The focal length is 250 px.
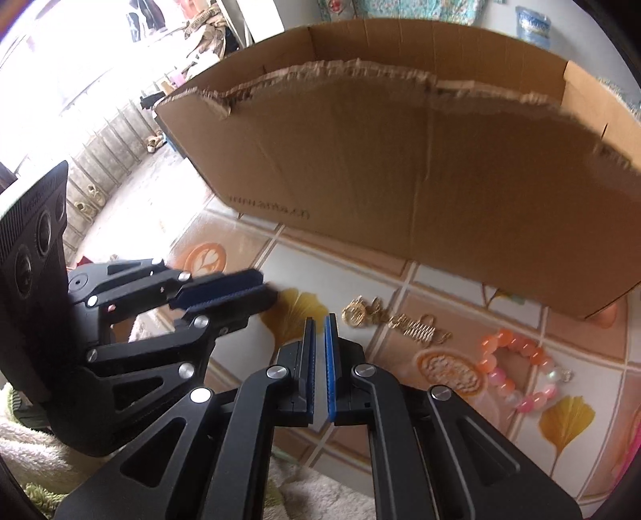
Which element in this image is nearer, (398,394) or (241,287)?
(398,394)

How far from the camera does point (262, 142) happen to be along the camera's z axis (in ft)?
0.344

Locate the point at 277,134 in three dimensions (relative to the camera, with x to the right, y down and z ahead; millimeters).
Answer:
(-18, -57, 97)

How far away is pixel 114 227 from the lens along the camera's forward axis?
1.294 metres

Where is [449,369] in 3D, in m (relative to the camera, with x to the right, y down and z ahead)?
(0.069, 0.055, 0.107)

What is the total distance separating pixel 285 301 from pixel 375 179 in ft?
0.298

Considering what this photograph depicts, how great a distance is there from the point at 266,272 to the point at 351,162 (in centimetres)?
9.8

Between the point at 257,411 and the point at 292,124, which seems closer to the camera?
the point at 257,411

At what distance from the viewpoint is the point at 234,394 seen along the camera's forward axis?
0.239 ft

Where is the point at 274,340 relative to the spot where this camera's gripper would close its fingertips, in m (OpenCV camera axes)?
(-0.027, 0.008, 0.010)

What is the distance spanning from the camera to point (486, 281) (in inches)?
4.63

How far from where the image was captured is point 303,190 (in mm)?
128

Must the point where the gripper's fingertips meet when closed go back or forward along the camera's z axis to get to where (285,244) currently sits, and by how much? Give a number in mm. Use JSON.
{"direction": "forward", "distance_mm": 43}

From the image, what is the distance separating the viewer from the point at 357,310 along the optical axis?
0.137 m

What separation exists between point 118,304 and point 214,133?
11.2 centimetres

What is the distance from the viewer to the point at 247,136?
0.344 feet

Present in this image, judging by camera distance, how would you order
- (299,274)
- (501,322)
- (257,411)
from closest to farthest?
(257,411)
(501,322)
(299,274)

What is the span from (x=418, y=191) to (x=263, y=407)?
3.74 inches

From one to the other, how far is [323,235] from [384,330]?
7.6cm

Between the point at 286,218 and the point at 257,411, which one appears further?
the point at 286,218

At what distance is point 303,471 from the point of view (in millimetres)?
97

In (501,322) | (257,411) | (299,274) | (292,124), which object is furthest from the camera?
(299,274)

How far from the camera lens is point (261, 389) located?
0.069 metres

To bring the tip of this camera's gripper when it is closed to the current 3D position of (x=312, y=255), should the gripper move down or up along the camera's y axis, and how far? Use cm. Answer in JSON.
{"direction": "up", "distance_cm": 4.2}

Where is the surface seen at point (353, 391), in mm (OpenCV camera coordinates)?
(12, 43, 75)

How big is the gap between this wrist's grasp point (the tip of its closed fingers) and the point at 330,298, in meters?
0.023

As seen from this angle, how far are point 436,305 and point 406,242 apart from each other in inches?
1.57
